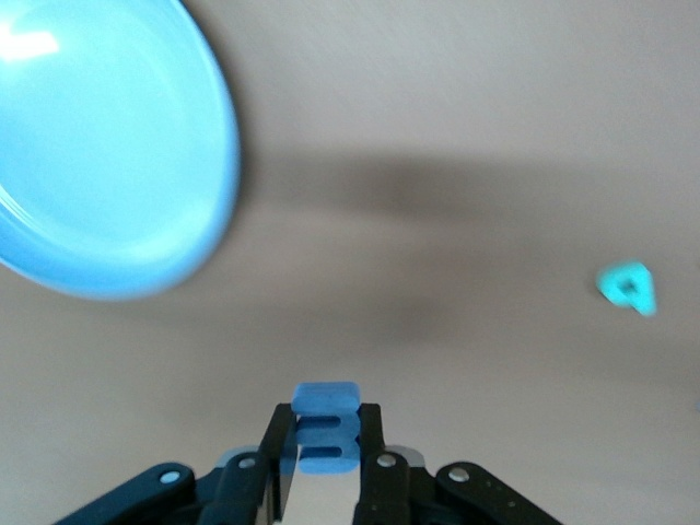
If you measured straight from the point at column 545, row 214 to the point at column 609, row 181 with a ruler, what would you get (cm)? Number only.
=> 3.7
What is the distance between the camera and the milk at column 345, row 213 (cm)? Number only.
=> Not in view.
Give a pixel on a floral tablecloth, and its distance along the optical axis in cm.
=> No floral tablecloth in view.
Locate a blue plate with one point.
=> column 100, row 164
